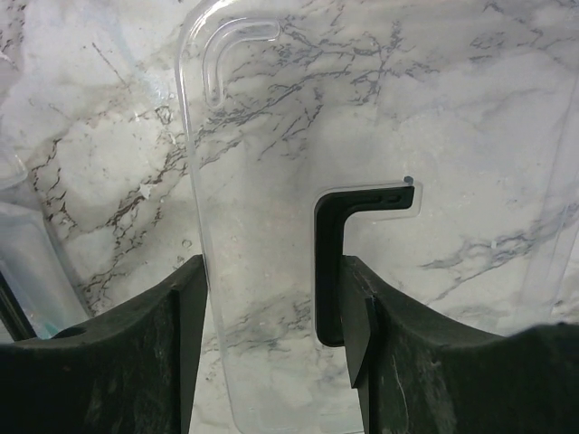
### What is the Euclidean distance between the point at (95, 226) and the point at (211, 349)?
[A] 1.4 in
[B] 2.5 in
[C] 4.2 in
[C]

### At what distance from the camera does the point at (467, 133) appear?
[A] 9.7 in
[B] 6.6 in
[B]

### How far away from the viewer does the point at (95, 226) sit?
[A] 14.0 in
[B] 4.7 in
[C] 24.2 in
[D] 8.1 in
[D]

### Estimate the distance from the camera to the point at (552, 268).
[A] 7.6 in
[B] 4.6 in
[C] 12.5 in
[A]

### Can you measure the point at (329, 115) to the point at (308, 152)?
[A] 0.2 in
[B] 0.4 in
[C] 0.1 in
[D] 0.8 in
[D]

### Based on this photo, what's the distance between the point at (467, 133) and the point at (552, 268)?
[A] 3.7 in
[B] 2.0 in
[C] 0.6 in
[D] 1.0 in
[A]

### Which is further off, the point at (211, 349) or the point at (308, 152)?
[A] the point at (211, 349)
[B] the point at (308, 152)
[A]

